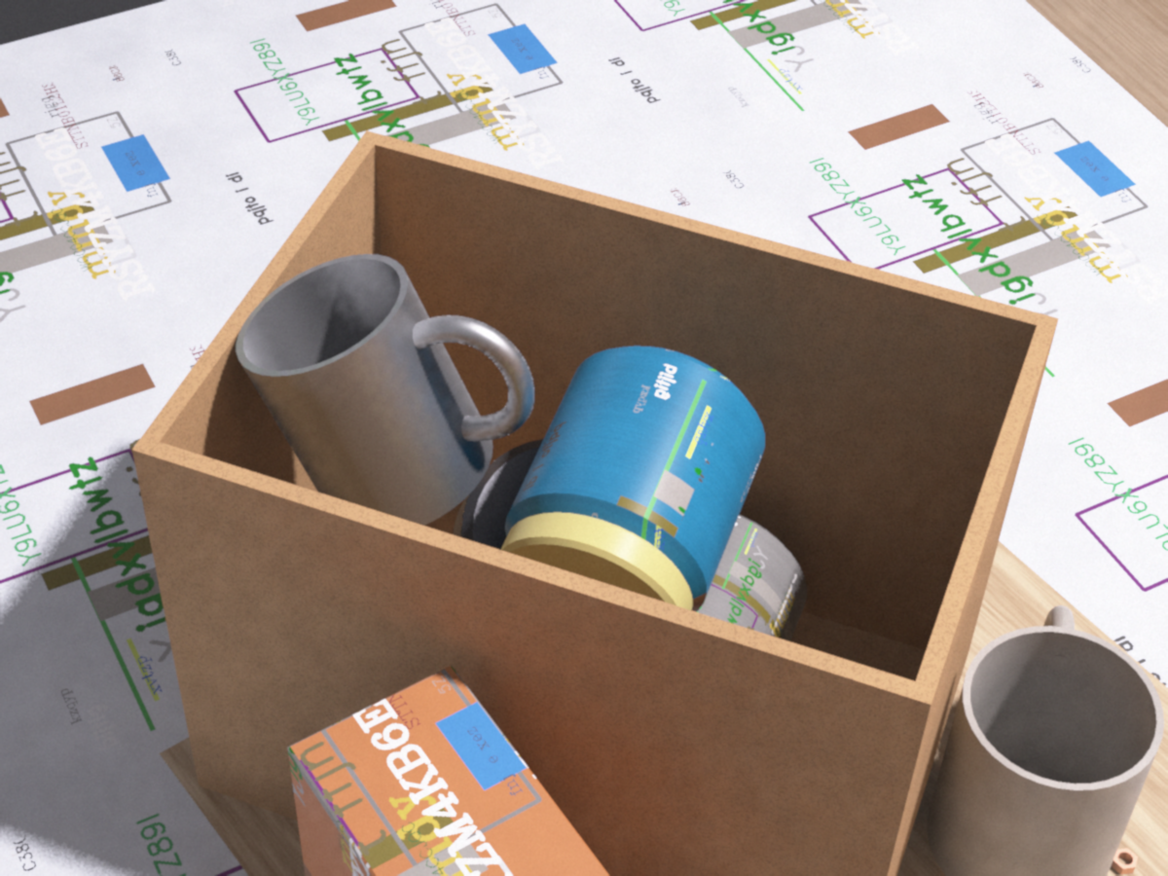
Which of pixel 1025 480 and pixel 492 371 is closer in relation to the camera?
pixel 492 371

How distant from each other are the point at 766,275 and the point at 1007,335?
0.100 m

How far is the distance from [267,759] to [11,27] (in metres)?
0.597

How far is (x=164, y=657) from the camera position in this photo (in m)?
0.961

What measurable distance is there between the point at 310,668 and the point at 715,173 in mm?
503

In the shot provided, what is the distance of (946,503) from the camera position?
2.944 ft

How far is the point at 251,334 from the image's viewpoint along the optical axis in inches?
31.36

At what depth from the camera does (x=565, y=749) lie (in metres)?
0.784

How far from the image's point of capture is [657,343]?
894mm

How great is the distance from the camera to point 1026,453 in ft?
3.490

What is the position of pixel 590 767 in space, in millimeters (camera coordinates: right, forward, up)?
(2, 786, -126)

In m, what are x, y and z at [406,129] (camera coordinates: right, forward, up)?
(-0.106, 1.229, 0.184)

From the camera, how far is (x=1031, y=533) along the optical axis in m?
1.027

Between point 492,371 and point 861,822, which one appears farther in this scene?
point 492,371

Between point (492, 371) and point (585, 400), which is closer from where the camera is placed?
point (585, 400)

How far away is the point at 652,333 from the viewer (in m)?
0.891

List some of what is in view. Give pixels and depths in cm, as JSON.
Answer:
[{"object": "jar", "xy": [640, 475], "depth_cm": 77.1}, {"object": "mug", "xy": [380, 390], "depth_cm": 76.7}]

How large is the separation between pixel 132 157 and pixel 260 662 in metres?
0.480
